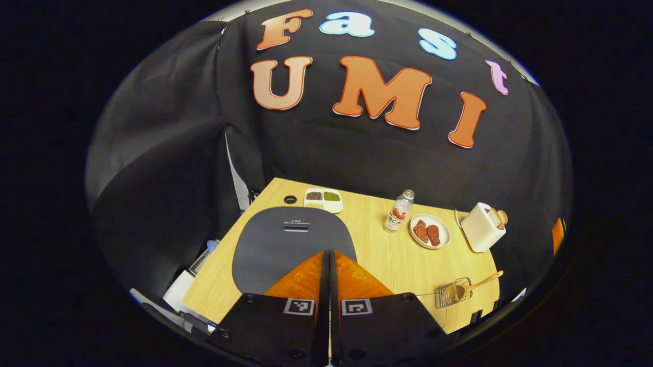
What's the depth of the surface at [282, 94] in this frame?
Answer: ~62.1cm.
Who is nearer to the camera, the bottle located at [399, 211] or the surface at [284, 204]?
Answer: The bottle located at [399, 211].
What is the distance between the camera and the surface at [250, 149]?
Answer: ~93.3cm.
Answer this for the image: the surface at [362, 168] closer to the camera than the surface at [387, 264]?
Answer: No.
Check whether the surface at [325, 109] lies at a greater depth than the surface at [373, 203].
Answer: No.
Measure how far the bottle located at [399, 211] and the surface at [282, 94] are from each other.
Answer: ~73.9cm.
